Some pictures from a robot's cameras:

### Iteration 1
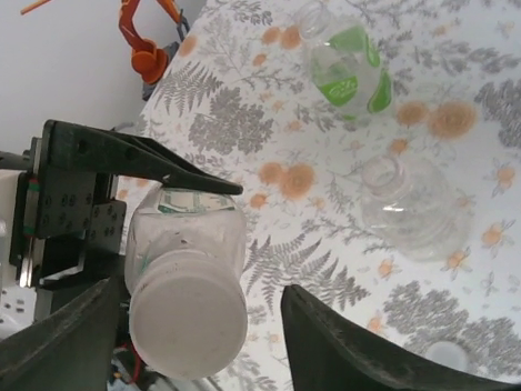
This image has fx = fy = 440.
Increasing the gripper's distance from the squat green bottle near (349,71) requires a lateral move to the left.

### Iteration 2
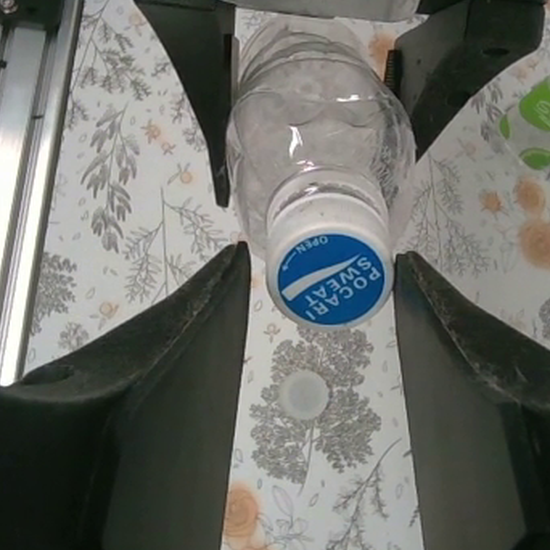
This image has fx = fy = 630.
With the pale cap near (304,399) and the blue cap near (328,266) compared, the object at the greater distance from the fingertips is the pale cap.
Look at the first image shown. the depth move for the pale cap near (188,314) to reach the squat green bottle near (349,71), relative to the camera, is farther
